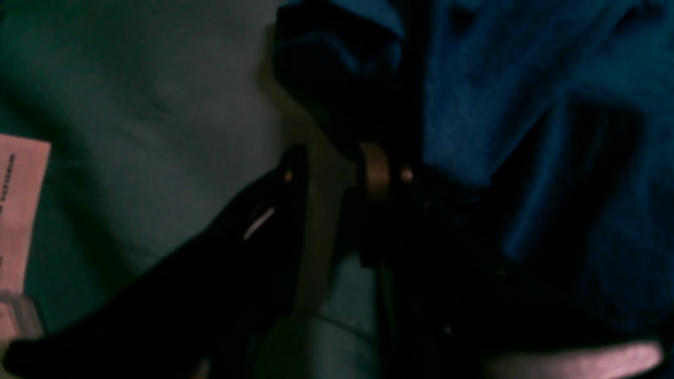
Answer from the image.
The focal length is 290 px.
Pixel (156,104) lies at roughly 5 in from the camera.
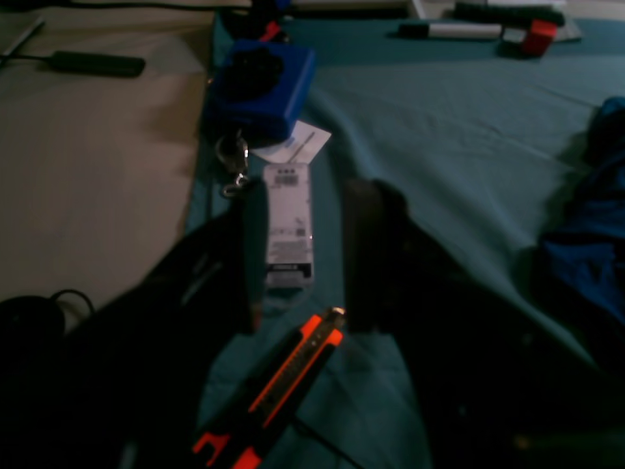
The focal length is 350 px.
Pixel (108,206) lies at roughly 14 in from the camera.
